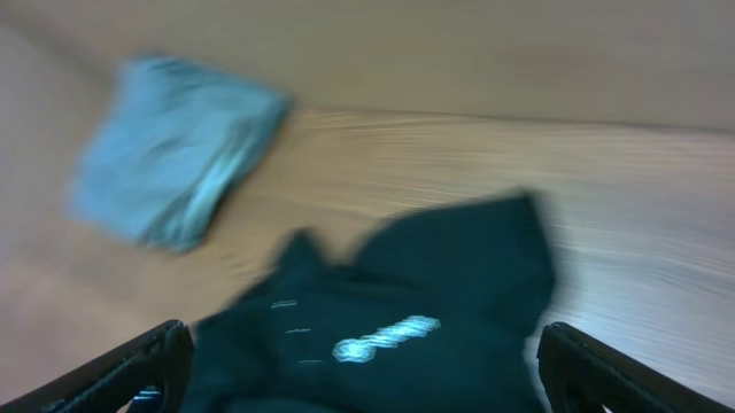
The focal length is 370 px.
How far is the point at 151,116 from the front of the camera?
1.892 ft

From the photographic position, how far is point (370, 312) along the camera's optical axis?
16.13 inches

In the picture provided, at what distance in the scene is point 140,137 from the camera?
1.878ft

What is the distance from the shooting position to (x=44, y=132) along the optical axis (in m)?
0.686

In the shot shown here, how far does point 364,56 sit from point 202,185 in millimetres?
272

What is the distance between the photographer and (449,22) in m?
0.367

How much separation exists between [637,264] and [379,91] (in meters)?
0.354

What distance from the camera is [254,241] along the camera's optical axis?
0.511 meters

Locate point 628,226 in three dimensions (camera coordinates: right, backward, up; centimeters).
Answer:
(26.0, -36.3, -2.1)

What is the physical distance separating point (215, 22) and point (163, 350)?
1.629 ft

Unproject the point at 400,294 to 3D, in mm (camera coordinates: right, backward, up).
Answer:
(39, -408, -98)

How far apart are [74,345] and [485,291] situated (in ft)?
1.897

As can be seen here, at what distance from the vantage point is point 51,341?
0.555m

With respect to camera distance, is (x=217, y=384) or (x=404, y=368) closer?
(x=404, y=368)

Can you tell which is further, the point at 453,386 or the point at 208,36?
the point at 208,36

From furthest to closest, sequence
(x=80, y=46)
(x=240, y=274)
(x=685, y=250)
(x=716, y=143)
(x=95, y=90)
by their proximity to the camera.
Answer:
(x=95, y=90) → (x=80, y=46) → (x=240, y=274) → (x=716, y=143) → (x=685, y=250)

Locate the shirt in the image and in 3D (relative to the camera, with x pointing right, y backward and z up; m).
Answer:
(448, 275), at (0.091, -0.401, -0.076)

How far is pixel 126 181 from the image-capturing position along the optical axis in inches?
20.81
